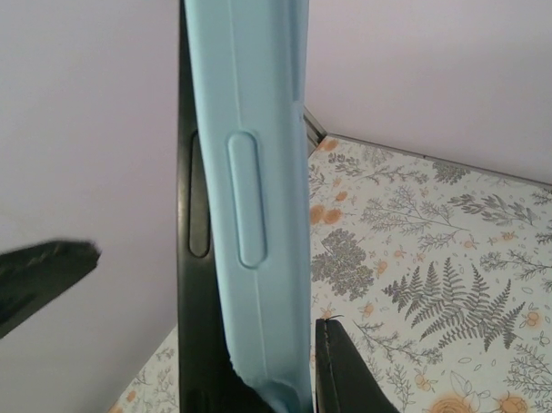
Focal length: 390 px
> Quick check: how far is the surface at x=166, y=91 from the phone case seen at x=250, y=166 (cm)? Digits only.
65.5
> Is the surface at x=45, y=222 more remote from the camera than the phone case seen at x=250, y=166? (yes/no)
Yes.
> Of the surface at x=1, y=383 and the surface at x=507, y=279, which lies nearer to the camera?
surface at x=507, y=279
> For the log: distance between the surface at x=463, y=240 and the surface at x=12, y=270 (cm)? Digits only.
45.2
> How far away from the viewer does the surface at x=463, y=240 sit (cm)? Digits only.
44.4
